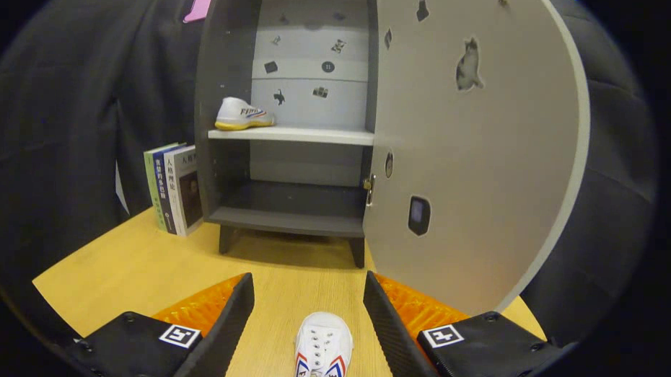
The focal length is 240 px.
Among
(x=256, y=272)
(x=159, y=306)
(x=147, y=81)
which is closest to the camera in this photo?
(x=159, y=306)

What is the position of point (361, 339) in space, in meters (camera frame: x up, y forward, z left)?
(-0.265, 0.289, -0.046)

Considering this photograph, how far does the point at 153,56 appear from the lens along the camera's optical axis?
545mm

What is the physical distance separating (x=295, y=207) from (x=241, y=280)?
37.5 centimetres

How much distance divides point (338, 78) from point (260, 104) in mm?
242

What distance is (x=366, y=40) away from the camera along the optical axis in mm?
569

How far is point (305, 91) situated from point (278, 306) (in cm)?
61.3

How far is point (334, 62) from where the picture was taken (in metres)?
0.59

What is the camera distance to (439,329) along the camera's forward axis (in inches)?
2.76

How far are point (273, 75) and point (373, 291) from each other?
0.68 m

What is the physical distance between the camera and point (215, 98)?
0.40 metres

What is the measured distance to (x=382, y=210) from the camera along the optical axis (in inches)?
14.16

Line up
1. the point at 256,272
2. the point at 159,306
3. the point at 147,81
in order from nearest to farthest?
the point at 159,306
the point at 256,272
the point at 147,81

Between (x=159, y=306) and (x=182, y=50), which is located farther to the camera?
(x=182, y=50)

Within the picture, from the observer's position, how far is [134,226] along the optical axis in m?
0.49

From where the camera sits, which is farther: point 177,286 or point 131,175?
point 131,175

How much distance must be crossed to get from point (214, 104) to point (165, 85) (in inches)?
18.15

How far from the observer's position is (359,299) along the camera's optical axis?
37.7 centimetres

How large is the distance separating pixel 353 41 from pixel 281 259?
0.70 m

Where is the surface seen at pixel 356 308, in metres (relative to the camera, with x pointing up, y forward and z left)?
(-0.234, 0.356, -0.041)

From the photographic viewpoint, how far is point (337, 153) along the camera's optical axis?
65.4cm

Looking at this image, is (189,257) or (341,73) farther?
(341,73)

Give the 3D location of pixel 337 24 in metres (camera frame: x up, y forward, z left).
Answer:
(0.567, 0.547, -0.020)
